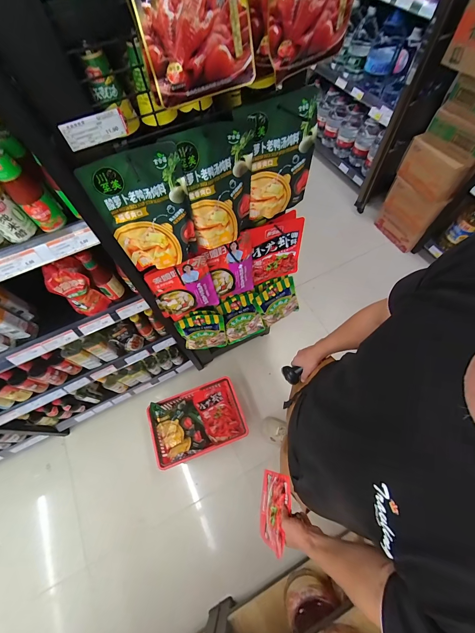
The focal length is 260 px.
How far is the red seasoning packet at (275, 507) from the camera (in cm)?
72.2
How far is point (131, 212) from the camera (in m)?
0.537
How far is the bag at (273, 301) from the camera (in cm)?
108.2
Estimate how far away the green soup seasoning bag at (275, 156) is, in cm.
58.5
